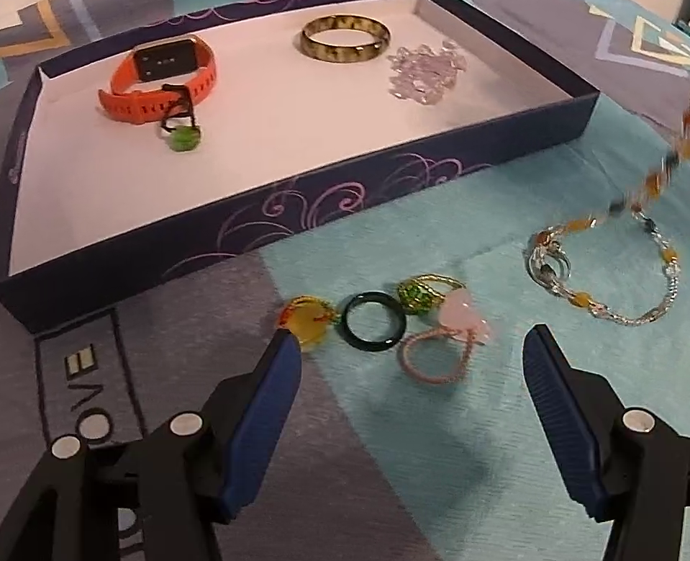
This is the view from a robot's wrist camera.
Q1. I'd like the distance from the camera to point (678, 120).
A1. Approximately 237 mm.

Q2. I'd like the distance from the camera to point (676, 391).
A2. Approximately 132 mm.

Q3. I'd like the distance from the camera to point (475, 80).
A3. Approximately 249 mm.

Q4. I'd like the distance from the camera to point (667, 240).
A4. Approximately 175 mm.

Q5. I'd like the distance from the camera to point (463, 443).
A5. Approximately 130 mm.

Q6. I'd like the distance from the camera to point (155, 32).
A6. Approximately 239 mm.

